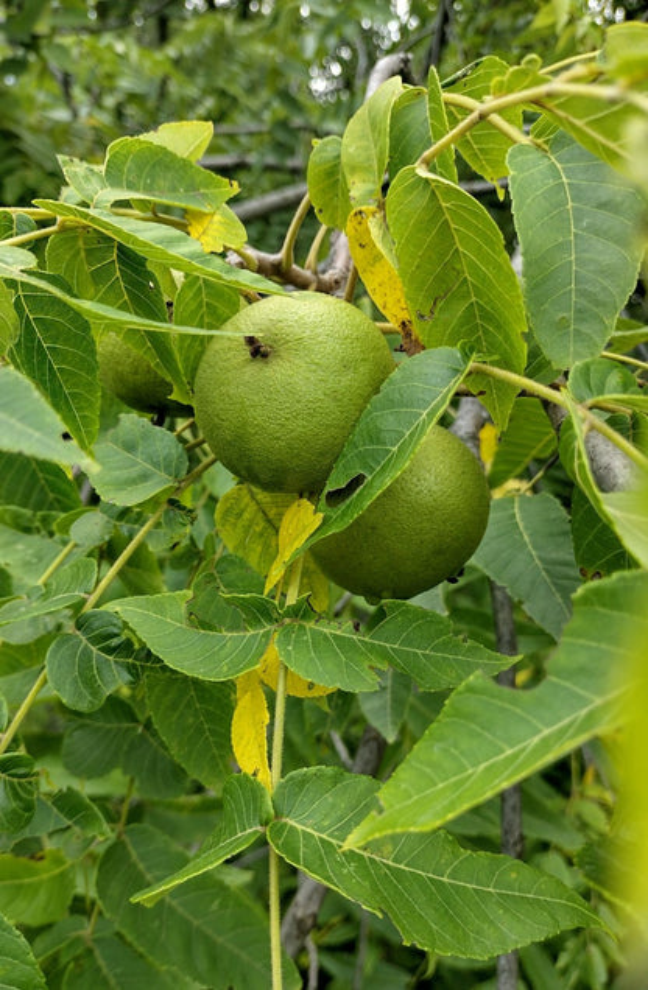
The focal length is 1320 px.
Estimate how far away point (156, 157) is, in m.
0.366
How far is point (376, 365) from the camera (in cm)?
35.8
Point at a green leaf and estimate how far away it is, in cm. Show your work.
Pixel: (418, 874)
Edge pixels: (274, 802), (598, 923)
Size in pixels = sqrt((598 - 274)^2 + (923 - 802)^2) = 346 px
Actual size: about 8.0 cm
Depth = focal length * actual size / size in pixels = 1320 * 8.0 / 346 = 30.5 cm
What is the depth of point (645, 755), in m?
0.197
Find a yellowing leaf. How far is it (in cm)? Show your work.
Pixel: (377, 265)
Edge pixels: (359, 207), (404, 335)
Size in pixels = sqrt((404 - 359)^2 + (335 - 207)^2) = 136 px
Actual size: about 3.9 cm
Depth = focal length * actual size / size in pixels = 1320 * 3.9 / 136 = 37.9 cm
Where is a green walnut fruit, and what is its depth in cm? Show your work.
Pixel: (288, 388)
Edge pixels: (231, 470), (348, 304)
Size in pixels = sqrt((348 - 231)^2 + (470 - 304)^2) = 203 px
Actual size: about 5.4 cm
Depth = focal length * actual size / size in pixels = 1320 * 5.4 / 203 = 35.1 cm
